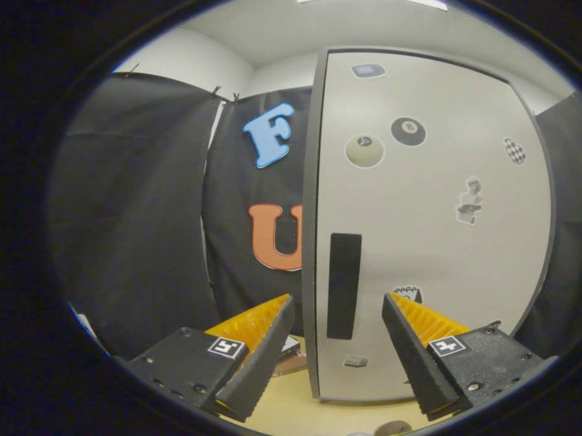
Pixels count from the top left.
How far does the point at (356,130) lie from the point of view of this shot in m? A rough figure will do. Digits only.
Answer:
0.22
I'd like to know which is nearer the camera: the point at (203,286) or the point at (397,285).
Answer:
point at (397,285)
Distance from camera: which is greater, the point at (473,295) or the point at (224,311)?
Answer:
point at (224,311)
If you measured straight from the point at (203,286) to the point at (439,254) with a ruler, what would you get in m? A rough figure will do. Digits only.
Answer:
1.15
Camera-to-shoe cabinet door at (442,254) range in m? A rough figure will do. Digits only.
Answer:
0.18
How far away from the viewer does the point at (479,114) sit in m? A rough figure will do. Digits only.
Answer:
0.14
What's the camera's distance to the point at (439,254) in m? A rough figure will do. Digits only.
Answer:
0.18
